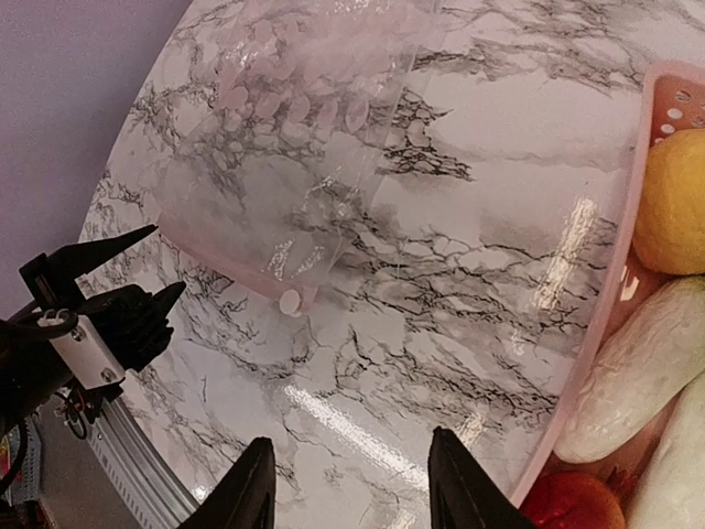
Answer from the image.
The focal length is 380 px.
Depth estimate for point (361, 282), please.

About 27.1 centimeters.

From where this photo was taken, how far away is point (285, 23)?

About 36.6 centimeters.

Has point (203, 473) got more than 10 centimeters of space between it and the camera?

Yes.

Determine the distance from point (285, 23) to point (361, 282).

About 30.7 centimeters.

